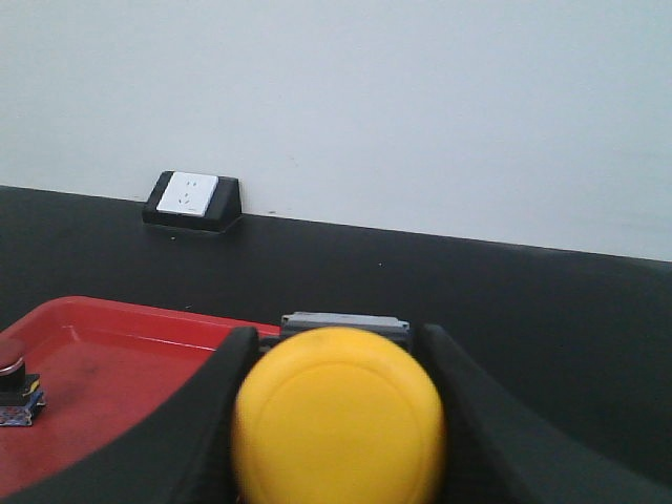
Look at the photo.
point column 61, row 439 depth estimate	47.5 centimeters
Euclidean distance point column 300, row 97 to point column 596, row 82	43.2 centimeters
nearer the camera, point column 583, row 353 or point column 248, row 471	point column 248, row 471
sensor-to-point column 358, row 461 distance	8.7 centimeters
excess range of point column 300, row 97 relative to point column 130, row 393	31.1 centimeters
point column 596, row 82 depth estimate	72.4 centimeters
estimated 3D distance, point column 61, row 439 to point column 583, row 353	54.8 centimeters
